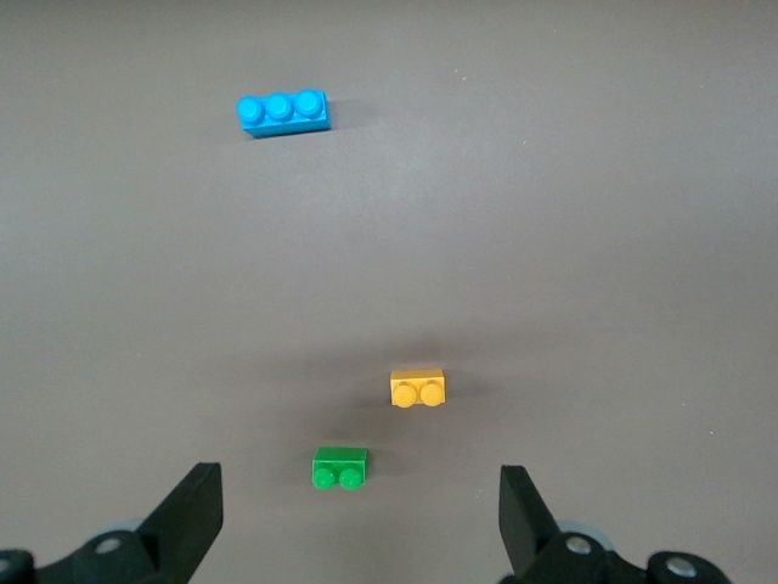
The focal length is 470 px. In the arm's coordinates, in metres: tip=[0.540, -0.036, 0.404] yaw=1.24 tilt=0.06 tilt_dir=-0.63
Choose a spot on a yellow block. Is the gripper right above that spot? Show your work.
Yellow block: pixel (417, 386)
Where the gripper would land: (390, 299)
Gap right in the image ≈ 0.031 m
Gap up in the image ≈ -0.100 m
Image right, in the arm's axes = (cos(yaw), sin(yaw)) = (cos(1.24), sin(1.24)) = (0.325, 0.946)
Image up, in the arm's axes = (-sin(yaw), cos(yaw)) = (-0.946, 0.325)
Move = gap right * image right + gap up * image up = 0.031 * (0.325, 0.946) + (-0.100) * (-0.946, 0.325) = (0.105, -0.003) m
New position = tip + move = (0.540, -0.036) + (0.105, -0.003) = (0.645, -0.039) m
Distance to move = sqrt(0.105^2 + (-0.003)^2) = 0.105 m
Lined up (within 0.02 m)? 0.105 >= 0.02, so no
